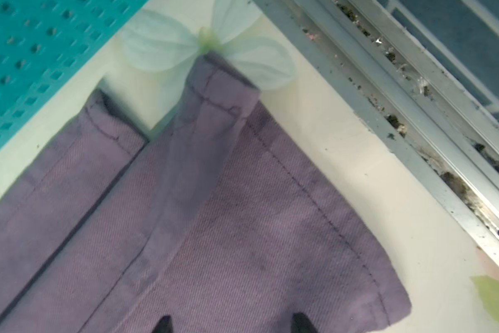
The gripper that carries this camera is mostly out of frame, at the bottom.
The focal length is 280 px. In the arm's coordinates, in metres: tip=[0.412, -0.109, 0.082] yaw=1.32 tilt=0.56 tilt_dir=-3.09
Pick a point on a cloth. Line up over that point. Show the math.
Cloth: pixel (224, 239)
Where the gripper would land: (249, 267)
Error right in the picture ≈ -0.014 m
Error up in the picture ≈ 0.015 m
Picture right, in the arm's axes = (cos(yaw), sin(yaw)) = (cos(1.32), sin(1.32)) = (0.248, 0.969)
Picture up, in the arm's axes = (-sin(yaw), cos(yaw)) = (-0.969, 0.248)
Move = error right × picture right + error up × picture up = -0.014 × (0.248, 0.969) + 0.015 × (-0.969, 0.248) = (-0.018, -0.010) m
Goal = tip + move = (0.412, -0.109) + (-0.018, -0.010) = (0.394, -0.119) m
Length of the move = √((-0.018)² + (-0.010)²) = 0.021 m
Already lined up (within 0.02 m)? 0.021 ≥ 0.02, so no
